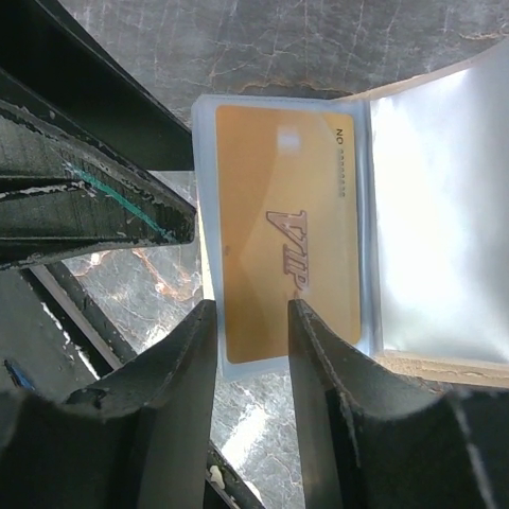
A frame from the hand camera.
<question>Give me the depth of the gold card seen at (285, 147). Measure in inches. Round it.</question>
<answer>about 6 inches</answer>
